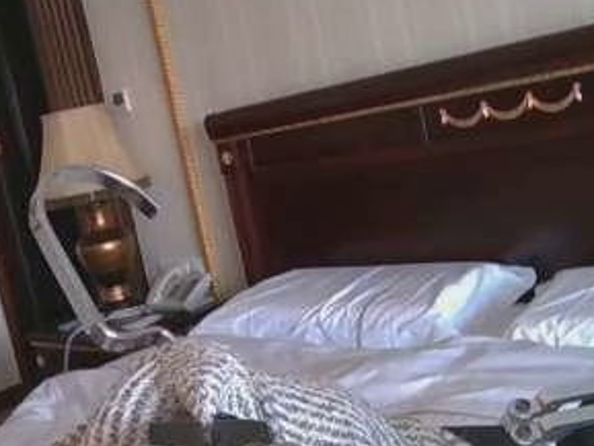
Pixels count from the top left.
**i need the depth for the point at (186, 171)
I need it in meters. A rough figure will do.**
Roughly 2.85 meters.

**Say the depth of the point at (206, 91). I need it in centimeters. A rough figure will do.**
Its depth is about 270 centimeters.

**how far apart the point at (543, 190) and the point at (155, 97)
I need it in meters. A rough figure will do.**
That's roughly 1.40 meters.

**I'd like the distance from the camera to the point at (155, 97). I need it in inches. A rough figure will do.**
Its depth is about 113 inches.

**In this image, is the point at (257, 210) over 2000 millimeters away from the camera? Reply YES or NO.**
YES

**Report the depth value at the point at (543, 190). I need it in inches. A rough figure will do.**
Estimated at 81 inches.

